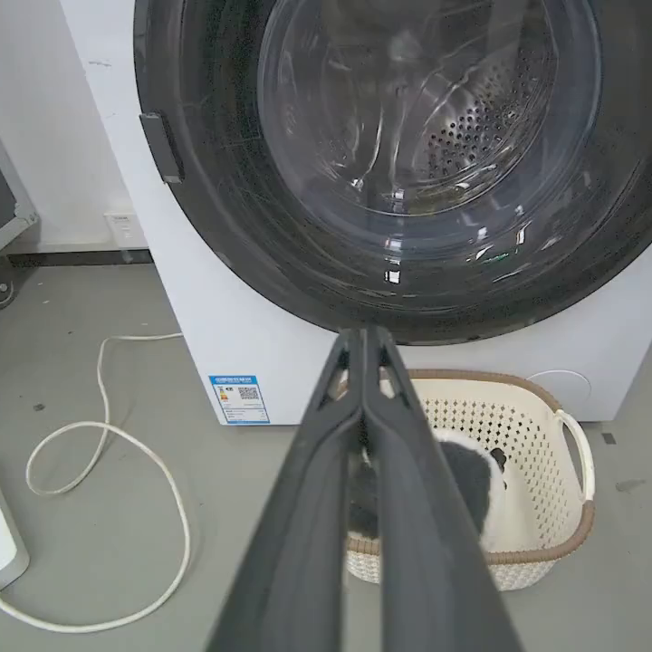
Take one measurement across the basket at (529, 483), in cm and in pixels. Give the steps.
True size ≈ 23.6 cm
Endpoints: (483, 373), (560, 558)
Apparent size = √((560 − 483)² + (558 − 373)²) = 200 px
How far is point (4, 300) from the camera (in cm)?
107.3
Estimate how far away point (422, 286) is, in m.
0.49
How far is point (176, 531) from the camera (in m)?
0.60
